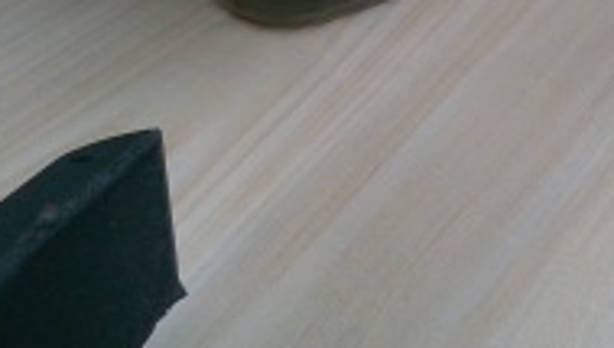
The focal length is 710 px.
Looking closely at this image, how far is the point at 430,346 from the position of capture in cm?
16.4

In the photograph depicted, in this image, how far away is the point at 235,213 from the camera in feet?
0.62

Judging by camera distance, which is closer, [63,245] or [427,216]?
[63,245]

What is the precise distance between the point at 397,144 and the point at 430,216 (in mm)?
25

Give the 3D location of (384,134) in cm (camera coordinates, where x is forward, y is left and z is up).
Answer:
(20.2, -2.3, 1.1)

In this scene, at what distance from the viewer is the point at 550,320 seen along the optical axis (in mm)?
165

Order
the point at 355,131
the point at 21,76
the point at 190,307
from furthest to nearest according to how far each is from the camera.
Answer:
the point at 21,76 > the point at 355,131 > the point at 190,307

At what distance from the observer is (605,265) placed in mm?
172

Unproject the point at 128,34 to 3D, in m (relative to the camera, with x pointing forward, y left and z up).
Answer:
(0.233, 0.055, 0.045)

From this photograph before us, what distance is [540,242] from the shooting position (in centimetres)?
17.7

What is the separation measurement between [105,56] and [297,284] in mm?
99

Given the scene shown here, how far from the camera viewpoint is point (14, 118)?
0.701 feet

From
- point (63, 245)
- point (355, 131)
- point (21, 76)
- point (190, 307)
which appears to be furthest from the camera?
point (21, 76)

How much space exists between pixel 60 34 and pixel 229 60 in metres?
0.05

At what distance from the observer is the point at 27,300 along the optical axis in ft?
0.23

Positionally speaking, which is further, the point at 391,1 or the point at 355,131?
the point at 391,1

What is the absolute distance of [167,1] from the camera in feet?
0.79

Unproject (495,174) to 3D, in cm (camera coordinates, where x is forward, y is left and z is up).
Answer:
(19.1, -5.2, 0.0)

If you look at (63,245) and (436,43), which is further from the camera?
(436,43)

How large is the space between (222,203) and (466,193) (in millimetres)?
64

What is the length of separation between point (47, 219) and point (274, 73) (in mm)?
150

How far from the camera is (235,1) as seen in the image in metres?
0.22
